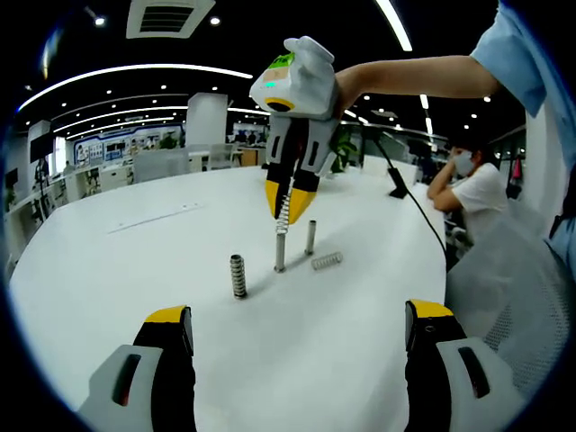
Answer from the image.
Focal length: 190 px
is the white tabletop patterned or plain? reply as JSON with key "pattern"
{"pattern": "plain"}
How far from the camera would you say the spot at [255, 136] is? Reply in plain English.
From the lens, the spot at [255, 136] is about 5.775 m away.
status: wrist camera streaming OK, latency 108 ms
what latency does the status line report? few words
108 ms
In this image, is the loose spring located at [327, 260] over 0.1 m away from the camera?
yes
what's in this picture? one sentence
A hand-held gripper with yellow-tipped fingers holds a spring over a small post on a white table in an open office, with a masked person sitting off to the right.
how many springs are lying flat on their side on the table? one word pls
One
